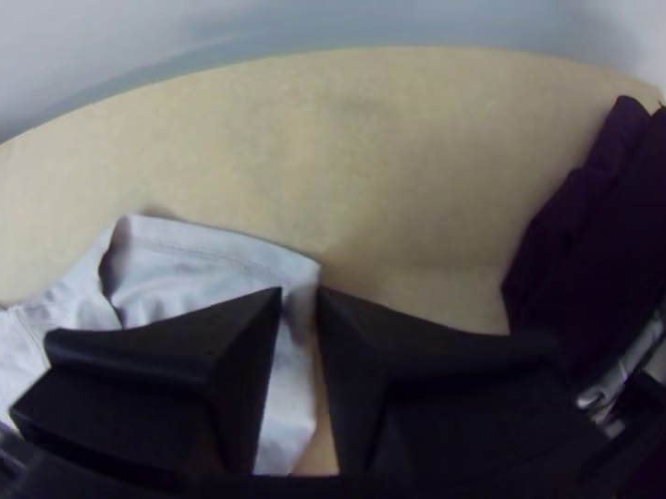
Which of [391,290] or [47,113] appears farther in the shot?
[47,113]

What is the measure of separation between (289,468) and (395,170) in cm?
14.5

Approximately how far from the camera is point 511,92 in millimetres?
143

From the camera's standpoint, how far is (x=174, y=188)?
0.467 feet

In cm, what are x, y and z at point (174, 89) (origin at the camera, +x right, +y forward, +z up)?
(-9.0, 14.9, 9.1)

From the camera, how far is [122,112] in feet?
0.487

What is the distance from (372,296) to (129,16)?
0.733 feet

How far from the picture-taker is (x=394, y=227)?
0.452 feet

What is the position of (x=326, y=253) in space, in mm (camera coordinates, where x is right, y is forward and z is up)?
(-3, 138, -2)

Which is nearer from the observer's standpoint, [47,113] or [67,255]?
[67,255]

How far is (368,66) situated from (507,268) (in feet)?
0.406

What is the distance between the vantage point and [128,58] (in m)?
0.165

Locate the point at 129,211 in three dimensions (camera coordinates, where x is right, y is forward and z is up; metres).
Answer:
(-0.107, 0.142, 0.018)

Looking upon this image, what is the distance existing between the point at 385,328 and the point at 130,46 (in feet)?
0.778

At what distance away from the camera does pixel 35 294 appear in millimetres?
137

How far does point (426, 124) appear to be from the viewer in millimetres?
142

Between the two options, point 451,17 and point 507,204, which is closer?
point 507,204

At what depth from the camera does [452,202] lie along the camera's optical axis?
138mm

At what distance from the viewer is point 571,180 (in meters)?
0.120

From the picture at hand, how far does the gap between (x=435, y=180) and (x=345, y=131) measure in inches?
1.89

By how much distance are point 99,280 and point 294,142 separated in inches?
4.76
